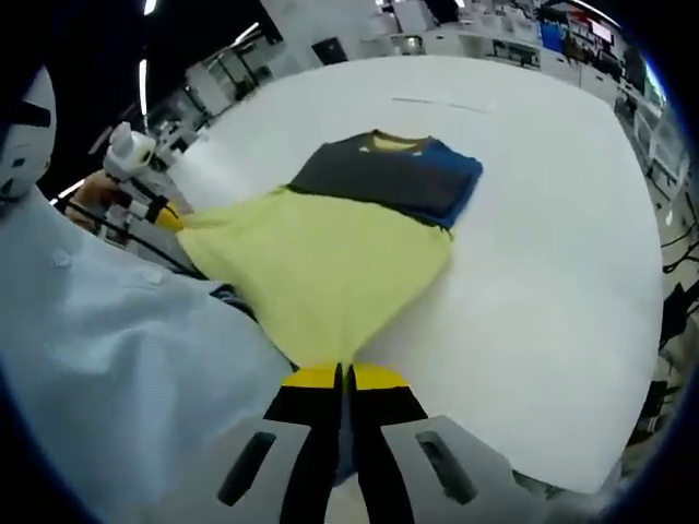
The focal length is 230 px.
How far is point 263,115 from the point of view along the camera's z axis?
88.1 centimetres

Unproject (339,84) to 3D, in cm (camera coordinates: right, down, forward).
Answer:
(-2.5, -73.4, 75.1)

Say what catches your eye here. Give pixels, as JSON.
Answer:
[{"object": "yellow cloth", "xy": [328, 266]}, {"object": "table", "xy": [547, 274]}]

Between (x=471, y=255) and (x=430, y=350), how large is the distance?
12.1cm

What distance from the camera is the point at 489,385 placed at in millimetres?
173

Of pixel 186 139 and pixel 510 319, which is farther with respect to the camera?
pixel 186 139

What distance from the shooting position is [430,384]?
19.8 centimetres

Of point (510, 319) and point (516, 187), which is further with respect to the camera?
point (516, 187)

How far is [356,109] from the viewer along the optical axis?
1.797 feet

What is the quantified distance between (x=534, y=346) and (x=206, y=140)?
68.88 inches

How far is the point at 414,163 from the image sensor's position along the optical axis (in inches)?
13.44

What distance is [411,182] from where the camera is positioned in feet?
1.053

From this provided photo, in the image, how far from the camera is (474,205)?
0.278 m

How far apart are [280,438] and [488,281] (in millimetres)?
253

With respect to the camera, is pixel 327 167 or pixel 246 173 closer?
pixel 327 167

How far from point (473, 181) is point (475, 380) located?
10.42 inches

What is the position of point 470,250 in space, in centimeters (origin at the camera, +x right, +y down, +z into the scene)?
(15.1, -1.4, 25.1)

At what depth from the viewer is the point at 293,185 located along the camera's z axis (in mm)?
430
